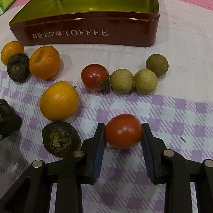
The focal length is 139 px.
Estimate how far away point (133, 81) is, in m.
0.133
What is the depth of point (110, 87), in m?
0.145
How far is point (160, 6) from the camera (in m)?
0.222
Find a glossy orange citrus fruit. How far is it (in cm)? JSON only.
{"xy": [58, 100], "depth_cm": 11.0}
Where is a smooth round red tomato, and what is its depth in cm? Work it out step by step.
Location: (123, 130)
Edge pixels: (104, 134), (142, 128)
Apparent size = √((142 - 104)² + (134 - 128)²) = 38 px
Actual size ≈ 2.9 cm
Depth = focal length · actual size / apparent size = 139 · 2.9 / 38 = 10.6 cm
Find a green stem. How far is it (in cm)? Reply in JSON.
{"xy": [105, 85], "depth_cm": 13.4}
